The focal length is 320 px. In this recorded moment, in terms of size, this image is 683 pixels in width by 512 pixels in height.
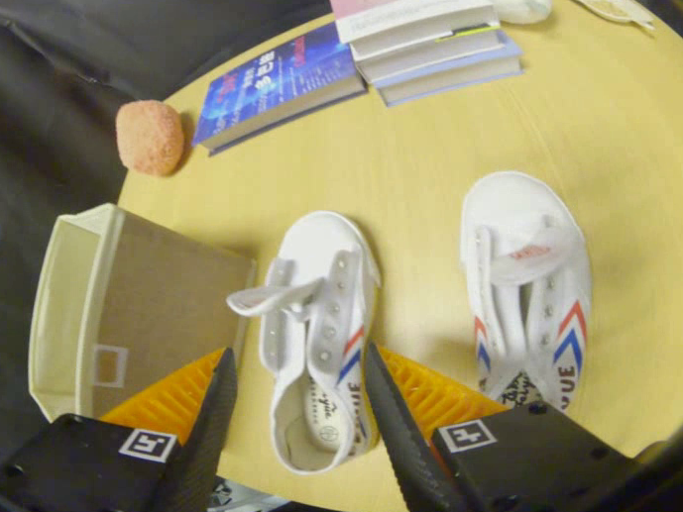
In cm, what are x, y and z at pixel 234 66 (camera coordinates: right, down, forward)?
(-20.3, -43.1, 51.6)

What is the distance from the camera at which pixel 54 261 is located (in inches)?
10.94

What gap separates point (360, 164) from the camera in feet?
1.05

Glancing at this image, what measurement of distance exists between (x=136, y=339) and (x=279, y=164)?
0.28m

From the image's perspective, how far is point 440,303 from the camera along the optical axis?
25.7cm

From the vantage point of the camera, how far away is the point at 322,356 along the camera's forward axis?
19.9 centimetres

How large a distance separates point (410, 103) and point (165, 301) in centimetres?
33.0

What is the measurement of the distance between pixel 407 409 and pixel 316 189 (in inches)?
11.23

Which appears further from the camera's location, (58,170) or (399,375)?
(58,170)

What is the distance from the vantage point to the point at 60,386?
275 millimetres

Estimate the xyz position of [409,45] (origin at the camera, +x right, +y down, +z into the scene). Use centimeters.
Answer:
(7.5, -22.9, 24.6)

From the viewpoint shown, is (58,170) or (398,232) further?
(58,170)

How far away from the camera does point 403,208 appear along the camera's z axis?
0.29 meters

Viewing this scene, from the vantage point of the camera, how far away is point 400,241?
0.29m

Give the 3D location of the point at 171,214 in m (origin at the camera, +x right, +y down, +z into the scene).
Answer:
(-0.265, -0.072, 0.457)

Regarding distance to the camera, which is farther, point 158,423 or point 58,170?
point 58,170

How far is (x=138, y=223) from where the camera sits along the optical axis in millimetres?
215

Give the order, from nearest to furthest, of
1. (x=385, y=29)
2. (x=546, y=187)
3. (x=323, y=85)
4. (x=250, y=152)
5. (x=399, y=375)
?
(x=399, y=375), (x=546, y=187), (x=385, y=29), (x=323, y=85), (x=250, y=152)

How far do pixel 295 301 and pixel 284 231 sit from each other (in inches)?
6.31

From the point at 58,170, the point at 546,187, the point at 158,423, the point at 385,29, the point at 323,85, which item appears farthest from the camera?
the point at 58,170

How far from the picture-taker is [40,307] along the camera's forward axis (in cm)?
26.7

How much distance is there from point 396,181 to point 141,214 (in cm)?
46.9

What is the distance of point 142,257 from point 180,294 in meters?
0.06
